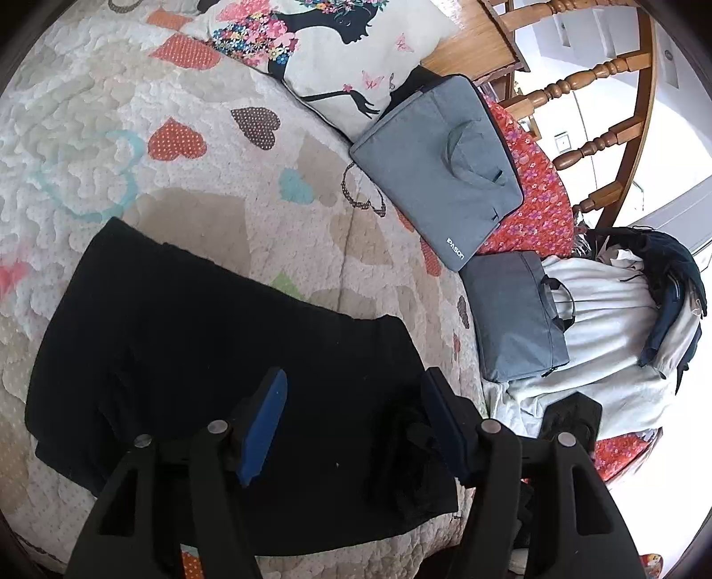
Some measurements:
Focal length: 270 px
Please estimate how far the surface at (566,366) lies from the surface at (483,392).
28.6 cm
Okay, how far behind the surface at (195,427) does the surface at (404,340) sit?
17.2 cm
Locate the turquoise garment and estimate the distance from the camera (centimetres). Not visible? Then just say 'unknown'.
unknown
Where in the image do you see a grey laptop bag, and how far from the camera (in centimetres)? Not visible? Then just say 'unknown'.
(436,165), 45.4 cm
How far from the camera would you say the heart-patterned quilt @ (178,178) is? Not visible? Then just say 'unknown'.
17.4 cm
